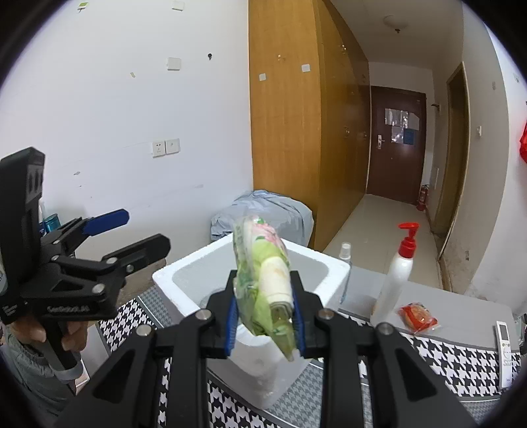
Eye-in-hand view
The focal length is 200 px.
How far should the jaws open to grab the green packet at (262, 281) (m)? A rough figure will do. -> It's about 0.03m across.
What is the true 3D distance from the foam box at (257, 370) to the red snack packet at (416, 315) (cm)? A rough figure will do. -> Straight line: 34cm.
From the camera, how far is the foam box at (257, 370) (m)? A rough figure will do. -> About 0.12m from the camera.
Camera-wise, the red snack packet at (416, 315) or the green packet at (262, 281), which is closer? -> The closer one is the green packet.
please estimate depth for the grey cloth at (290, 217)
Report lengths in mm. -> About 1308mm from the camera.
